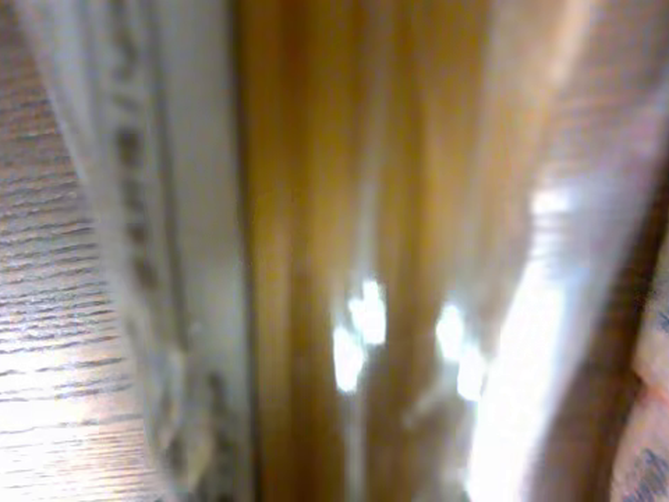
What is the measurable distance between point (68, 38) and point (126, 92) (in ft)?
0.040

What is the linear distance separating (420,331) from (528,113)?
5.1 centimetres

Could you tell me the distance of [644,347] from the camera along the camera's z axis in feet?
0.329

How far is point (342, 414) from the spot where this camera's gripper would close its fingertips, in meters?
0.021

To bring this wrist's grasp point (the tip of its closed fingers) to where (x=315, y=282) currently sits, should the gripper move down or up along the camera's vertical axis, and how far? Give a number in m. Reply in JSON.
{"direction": "up", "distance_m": 0.028}

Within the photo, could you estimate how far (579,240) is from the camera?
9.8 cm

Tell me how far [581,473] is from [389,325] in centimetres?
7.8

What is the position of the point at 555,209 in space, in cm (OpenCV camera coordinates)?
(4.5, -0.8, 9.4)

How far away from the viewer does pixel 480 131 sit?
3.39 inches

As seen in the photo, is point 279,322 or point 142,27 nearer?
point 142,27

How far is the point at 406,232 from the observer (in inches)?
3.70

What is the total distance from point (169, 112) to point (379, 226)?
46 mm

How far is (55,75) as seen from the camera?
0.258 ft

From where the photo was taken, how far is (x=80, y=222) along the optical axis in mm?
91

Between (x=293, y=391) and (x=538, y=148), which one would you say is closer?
(x=538, y=148)

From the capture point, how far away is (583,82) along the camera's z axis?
8.4 centimetres

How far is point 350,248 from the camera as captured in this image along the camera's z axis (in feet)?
0.311

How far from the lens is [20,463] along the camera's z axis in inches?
4.75

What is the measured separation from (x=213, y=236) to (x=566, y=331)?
0.083m

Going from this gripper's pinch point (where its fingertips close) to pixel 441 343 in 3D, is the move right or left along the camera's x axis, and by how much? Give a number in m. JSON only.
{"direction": "right", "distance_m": 0.029}

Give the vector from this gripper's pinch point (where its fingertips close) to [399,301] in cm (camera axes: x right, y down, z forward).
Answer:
(1.8, -2.3, 0.6)

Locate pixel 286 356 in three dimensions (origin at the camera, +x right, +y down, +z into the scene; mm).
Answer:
(-11, 25, 106)

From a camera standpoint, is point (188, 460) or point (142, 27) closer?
point (142, 27)

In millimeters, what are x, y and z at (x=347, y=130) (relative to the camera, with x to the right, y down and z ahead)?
(2, -22, 84)
